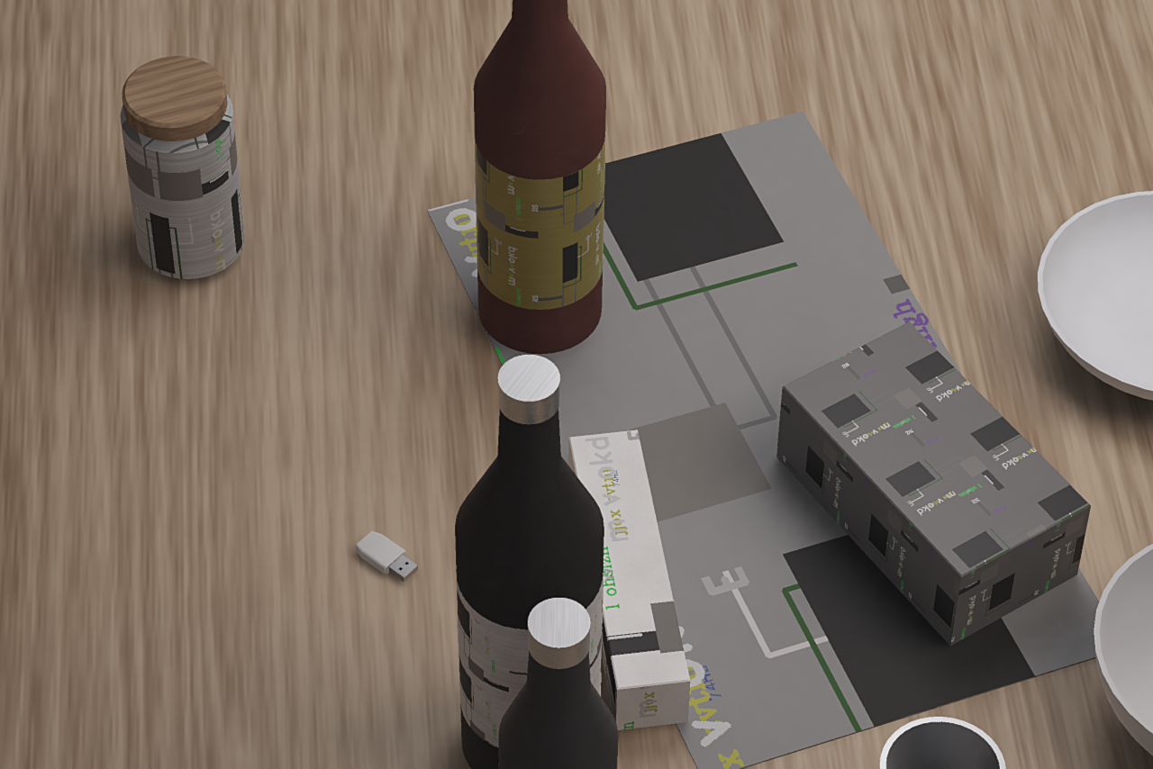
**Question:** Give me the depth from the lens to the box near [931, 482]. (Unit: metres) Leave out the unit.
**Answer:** 1.85

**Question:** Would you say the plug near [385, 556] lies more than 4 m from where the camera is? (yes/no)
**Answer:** no

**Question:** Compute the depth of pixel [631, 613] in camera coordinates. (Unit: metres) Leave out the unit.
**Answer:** 1.82

